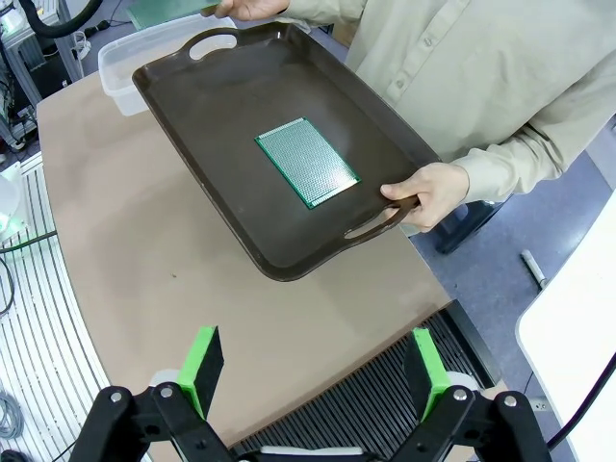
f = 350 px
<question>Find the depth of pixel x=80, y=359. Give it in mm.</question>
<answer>587 mm.</answer>
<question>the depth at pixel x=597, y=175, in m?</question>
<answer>It's roughly 2.190 m from the lens.</answer>
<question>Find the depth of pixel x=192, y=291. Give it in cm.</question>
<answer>Depth: 55.7 cm.</answer>
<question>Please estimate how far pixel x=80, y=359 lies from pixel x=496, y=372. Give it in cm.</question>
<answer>Roughly 82.1 cm.</answer>
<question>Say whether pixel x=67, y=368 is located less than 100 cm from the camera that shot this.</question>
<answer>Yes</answer>
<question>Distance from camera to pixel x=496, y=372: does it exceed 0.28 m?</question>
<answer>Yes</answer>
